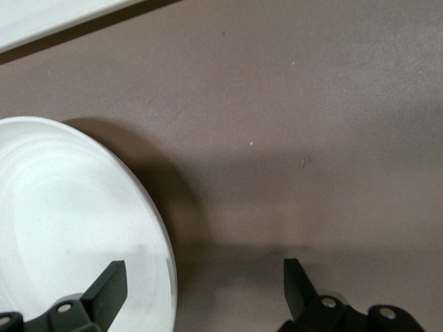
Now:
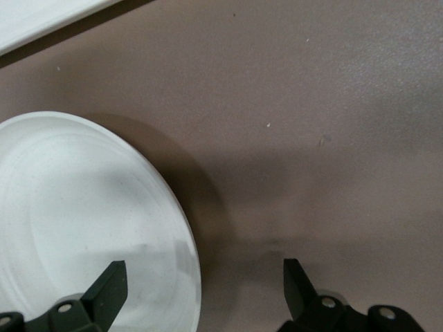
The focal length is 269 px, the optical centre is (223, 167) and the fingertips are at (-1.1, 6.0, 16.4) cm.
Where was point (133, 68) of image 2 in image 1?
[122, 77]
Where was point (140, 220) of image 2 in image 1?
[123, 228]
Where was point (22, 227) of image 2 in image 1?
[5, 227]
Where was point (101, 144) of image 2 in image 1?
[87, 151]
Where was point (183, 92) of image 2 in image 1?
[170, 105]
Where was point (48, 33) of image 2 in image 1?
[40, 37]
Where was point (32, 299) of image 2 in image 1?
[13, 299]
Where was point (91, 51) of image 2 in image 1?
[82, 58]
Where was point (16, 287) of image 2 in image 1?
out of view
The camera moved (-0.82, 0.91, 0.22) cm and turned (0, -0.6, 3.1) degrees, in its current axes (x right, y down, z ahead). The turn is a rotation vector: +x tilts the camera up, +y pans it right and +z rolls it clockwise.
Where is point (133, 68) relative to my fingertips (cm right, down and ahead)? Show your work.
In image 1: (122, 77)
Lens distortion: small
Corrected for the turn = (122, 77) rotated by (0, 0.6, -3.1) degrees = (121, 83)
Disparity in y = 83 - 68 = 15 px
Pixels from centre = 83 - 167 = -84 px
Depth = (focal length * move down - pixels from centre * move ahead) / disparity = (269 * 0.91 - (-84) * 0.22) / 15 = (244.79 - (-18.48)) / 15 = 263.27 / 15 = 17.6 cm
Right of the camera = (x - centre x) * depth / focal length = (133 - 223) * 17.6 / 269 = -5.9 cm
Down from the camera = (y - centre y) * depth / focal length = (68 - 167) * 17.6 / 269 = -6.5 cm
Offset = (right, down, depth) - fingertips = (-5.9, -6.5, 17.6) - (-1.1, 6.0, 16.4) = (-4.8, -12.5, 1.2) cm
Is that point where the fingertips would close? no
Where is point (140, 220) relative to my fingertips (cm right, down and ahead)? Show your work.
In image 1: (123, 228)
Lens distortion: small
Corrected for the turn = (123, 228) rotated by (0, 0.6, -3.1) degrees = (130, 233)
Disparity in y = 233 - 220 = 13 px
Pixels from centre = 233 - 167 = 66 px
Depth = (focal length * move down - pixels from centre * move ahead) / disparity = (269 * 0.91 - 66 * 0.22) / 13 = (244.79 - 14.52) / 13 = 230.27 / 13 = 17.7 cm
Right of the camera = (x - centre x) * depth / focal length = (140 - 223) * 17.7 / 269 = -5.5 cm
Down from the camera = (y - centre y) * depth / focal length = (220 - 167) * 17.7 / 269 = 3.5 cm
Offset = (right, down, depth) - fingertips = (-5.5, 3.5, 17.7) - (-1.1, 6.0, 16.4) = (-4.4, -2.5, 1.3) cm
Is that point where the fingertips would close? no
